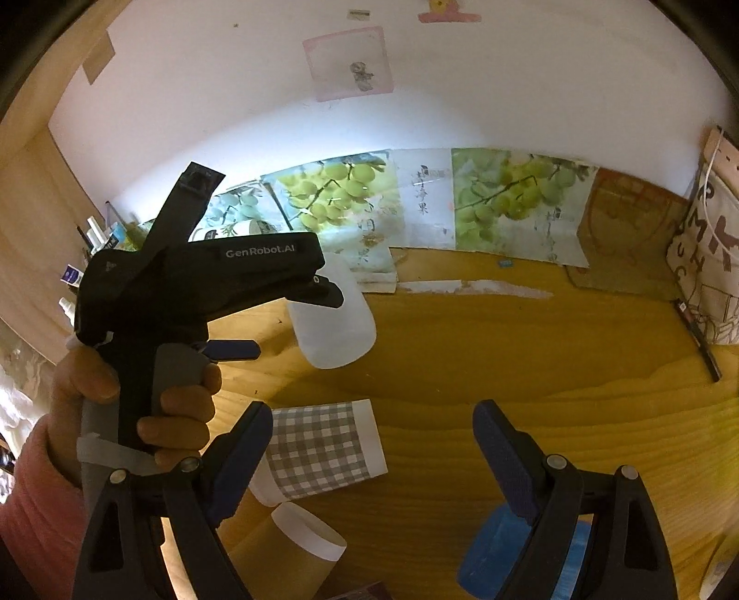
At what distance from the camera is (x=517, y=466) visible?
72 mm

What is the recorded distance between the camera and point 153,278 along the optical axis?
8.8cm

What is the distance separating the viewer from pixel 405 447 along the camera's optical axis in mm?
194

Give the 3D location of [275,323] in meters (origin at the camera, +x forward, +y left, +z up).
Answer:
(0.282, 0.101, 0.002)

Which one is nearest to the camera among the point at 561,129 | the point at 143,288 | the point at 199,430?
the point at 143,288

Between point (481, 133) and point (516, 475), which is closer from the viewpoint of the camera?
point (516, 475)

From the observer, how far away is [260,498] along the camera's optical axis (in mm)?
143

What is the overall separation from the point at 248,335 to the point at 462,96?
0.312 metres

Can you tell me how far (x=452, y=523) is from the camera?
0.509 feet

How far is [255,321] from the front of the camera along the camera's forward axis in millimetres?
291

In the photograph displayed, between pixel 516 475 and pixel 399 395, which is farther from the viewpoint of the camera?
pixel 399 395

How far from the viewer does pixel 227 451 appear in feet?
0.251

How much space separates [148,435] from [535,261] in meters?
0.337

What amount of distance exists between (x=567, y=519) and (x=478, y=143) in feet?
0.910

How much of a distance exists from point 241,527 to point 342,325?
19.1 cm

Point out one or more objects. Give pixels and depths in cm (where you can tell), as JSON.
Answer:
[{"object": "brown paper cup", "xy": [294, 539], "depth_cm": 12.3}, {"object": "lettered bag", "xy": [706, 277]}]

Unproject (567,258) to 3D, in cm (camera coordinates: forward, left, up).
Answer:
(24.9, -20.7, 7.3)

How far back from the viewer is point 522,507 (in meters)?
0.064
